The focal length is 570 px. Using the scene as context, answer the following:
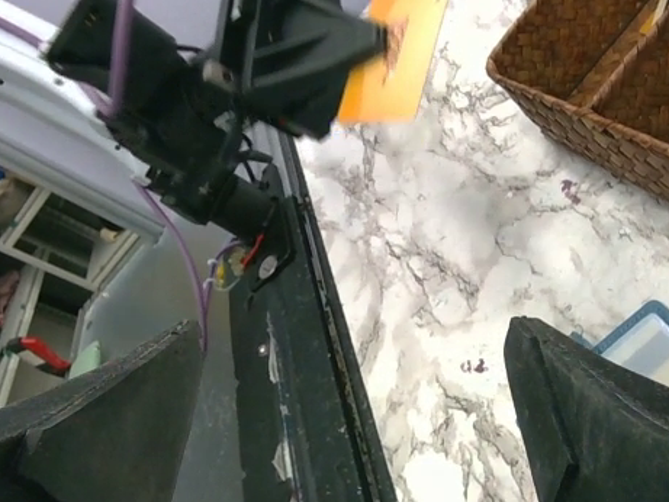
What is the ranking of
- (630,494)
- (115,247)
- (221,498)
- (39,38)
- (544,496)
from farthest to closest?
(115,247), (221,498), (39,38), (544,496), (630,494)

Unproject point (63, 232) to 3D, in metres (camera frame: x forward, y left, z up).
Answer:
(2.909, 1.336, 0.089)

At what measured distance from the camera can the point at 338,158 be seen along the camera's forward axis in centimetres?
63.8

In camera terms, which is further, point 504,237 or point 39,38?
point 39,38

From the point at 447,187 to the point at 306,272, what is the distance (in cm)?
17.5

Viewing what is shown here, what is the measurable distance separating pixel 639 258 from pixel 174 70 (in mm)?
310

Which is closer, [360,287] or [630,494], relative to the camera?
[630,494]

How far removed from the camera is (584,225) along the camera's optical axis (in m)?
0.350

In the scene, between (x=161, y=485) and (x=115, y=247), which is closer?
(x=161, y=485)

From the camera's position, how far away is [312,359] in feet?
1.651

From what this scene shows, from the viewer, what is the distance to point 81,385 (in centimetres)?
10.5

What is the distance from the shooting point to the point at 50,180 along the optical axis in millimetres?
884

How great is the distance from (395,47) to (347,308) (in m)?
0.280

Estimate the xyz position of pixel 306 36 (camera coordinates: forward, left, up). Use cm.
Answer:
(29.1, 1.4, 10.8)

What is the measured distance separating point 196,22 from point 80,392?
0.806 m

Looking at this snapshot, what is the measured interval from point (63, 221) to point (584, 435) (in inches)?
122.98

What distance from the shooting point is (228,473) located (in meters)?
0.517

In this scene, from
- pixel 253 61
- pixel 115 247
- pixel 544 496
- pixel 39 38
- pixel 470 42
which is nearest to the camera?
pixel 544 496

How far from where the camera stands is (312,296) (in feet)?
1.799

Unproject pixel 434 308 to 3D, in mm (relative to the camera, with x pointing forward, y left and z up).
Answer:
(418, -75, -43)

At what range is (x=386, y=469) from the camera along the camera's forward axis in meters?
0.382

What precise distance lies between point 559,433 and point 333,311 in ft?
1.343

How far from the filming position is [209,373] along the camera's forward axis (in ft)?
2.067
